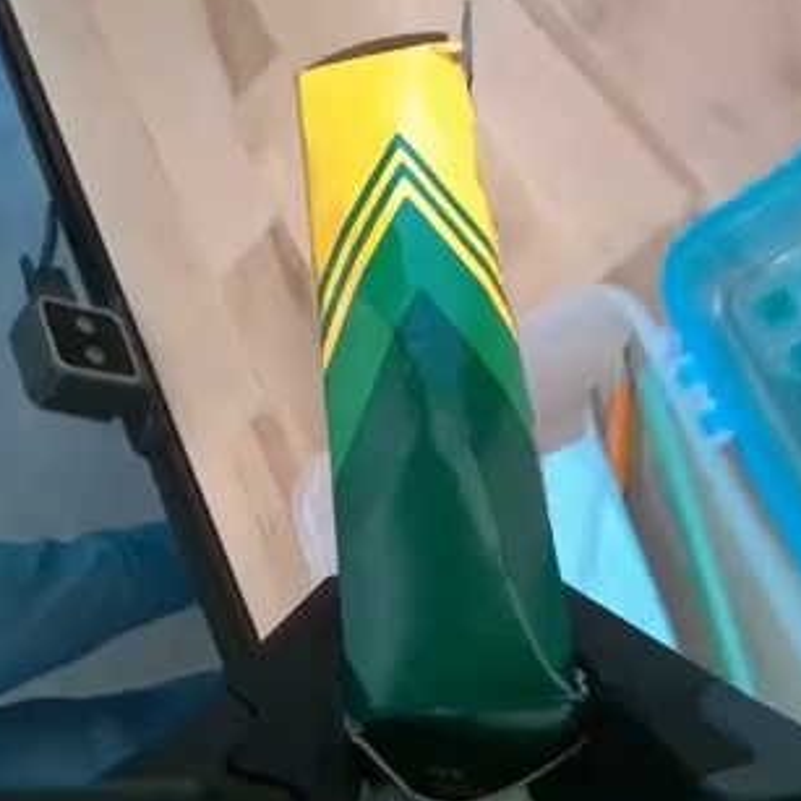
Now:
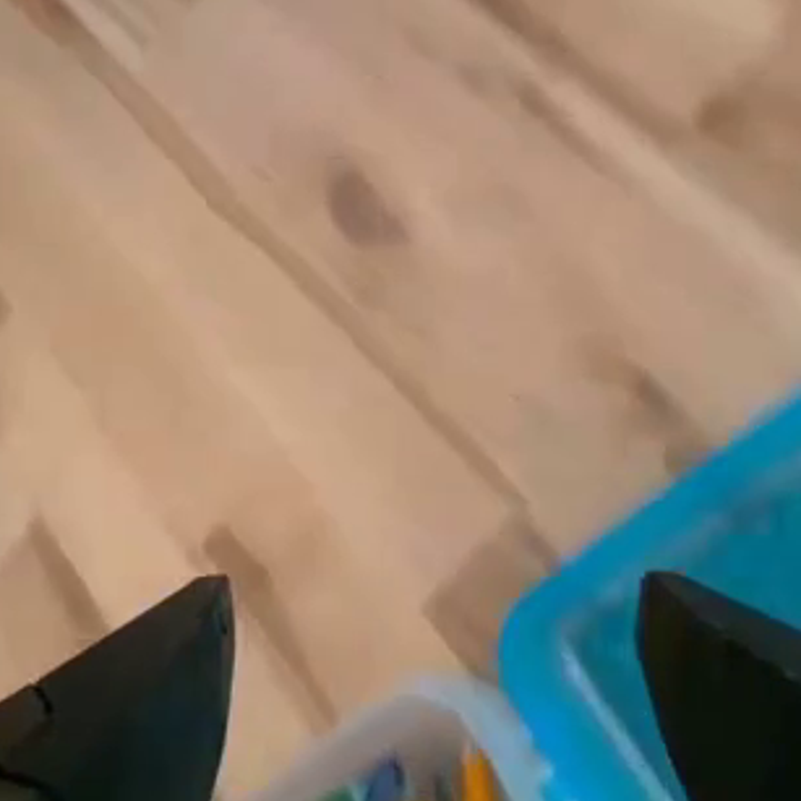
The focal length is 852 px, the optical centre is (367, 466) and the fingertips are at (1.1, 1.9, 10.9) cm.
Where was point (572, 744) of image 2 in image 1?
[711, 350]
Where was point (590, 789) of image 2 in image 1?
[720, 379]
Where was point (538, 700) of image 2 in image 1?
[687, 318]
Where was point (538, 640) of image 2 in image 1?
[693, 275]
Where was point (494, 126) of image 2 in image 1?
out of view
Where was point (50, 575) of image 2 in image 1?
[285, 267]
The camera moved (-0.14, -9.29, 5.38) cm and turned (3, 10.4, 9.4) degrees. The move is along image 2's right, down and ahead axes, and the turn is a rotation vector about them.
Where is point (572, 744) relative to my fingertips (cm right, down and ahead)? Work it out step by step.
Same point in image 1: (711, 350)
Lens distortion: small
Without the rotation = (711, 350) rotated by (-3, -10.4, -9.4) degrees = (522, 361)
Parallax in y = 361 - 744 = -383 px
Pixels from centre = 361 - 466 = -105 px
Depth = (focal length · move down - pixels from centre · move ahead) / parallax = (852 · (-9.29) - (-105) · 5.38) / (-383) = (-7915.08 - (-564.9)) / (-383) = -7350.18 / (-383) = 19.2 cm
Right of the camera = (x - centre x) · depth / focal length = (572 - 367) · 19.2 / 852 = 4.6 cm
Down from the camera = (y - centre y) · depth / focal length = (744 - 466) · 19.2 / 852 = 6.3 cm
Offset = (right, down, depth) - fingertips = (4.6, 6.3, 19.2) - (1.1, 1.9, 10.9) = (3.5, 4.4, 8.3) cm
Between the fingers? no
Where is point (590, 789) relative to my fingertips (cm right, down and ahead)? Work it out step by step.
Same point in image 1: (720, 379)
Lens distortion: small
Without the rotation = (720, 379) rotated by (-3, -10.4, -9.4) degrees = (535, 386)
Parallax in y = 386 - 789 = -403 px
Pixels from centre = 386 - 466 = -80 px
Depth = (focal length · move down - pixels from centre · move ahead) / parallax = (852 · (-9.29) - (-80) · 5.38) / (-403) = (-7915.08 - (-430.4)) / (-403) = -7484.68 / (-403) = 18.6 cm
Right of the camera = (x - centre x) · depth / focal length = (590 - 367) · 18.6 / 852 = 4.9 cm
Down from the camera = (y - centre y) · depth / focal length = (789 - 466) · 18.6 / 852 = 7.1 cm
Offset = (right, down, depth) - fingertips = (4.9, 7.1, 18.6) - (1.1, 1.9, 10.9) = (3.8, 5.2, 7.7) cm
Between the fingers? no
